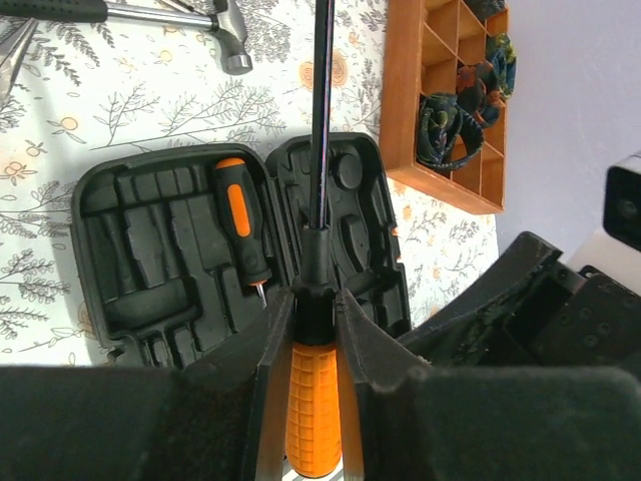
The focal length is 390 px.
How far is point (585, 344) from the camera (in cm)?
17.3
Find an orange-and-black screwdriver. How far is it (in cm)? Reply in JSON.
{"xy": [238, 205], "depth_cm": 28.6}
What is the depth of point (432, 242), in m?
0.545
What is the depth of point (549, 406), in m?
0.032
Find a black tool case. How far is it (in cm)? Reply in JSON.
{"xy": [165, 296], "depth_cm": 26.9}
